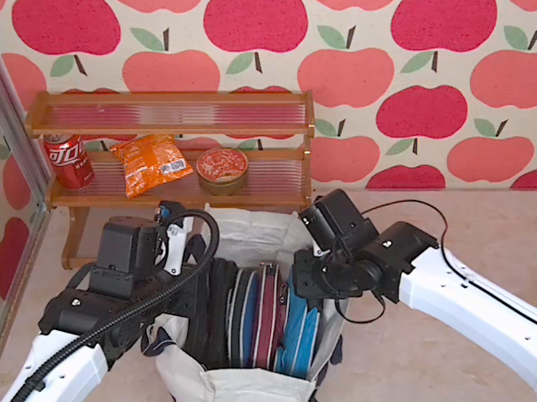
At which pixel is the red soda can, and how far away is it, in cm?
(68, 159), 96.1 cm
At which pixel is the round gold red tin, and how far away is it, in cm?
(219, 170), 100.6 cm
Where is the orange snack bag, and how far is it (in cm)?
(150, 162), 100.6 cm
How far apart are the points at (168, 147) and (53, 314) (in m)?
0.545
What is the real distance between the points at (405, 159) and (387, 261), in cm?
67.9
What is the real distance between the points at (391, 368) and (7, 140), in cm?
88.9
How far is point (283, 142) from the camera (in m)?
1.182
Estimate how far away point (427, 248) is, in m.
0.591
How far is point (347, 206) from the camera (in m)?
0.658
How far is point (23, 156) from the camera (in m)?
1.146
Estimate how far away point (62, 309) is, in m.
0.539
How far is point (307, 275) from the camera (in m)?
0.758
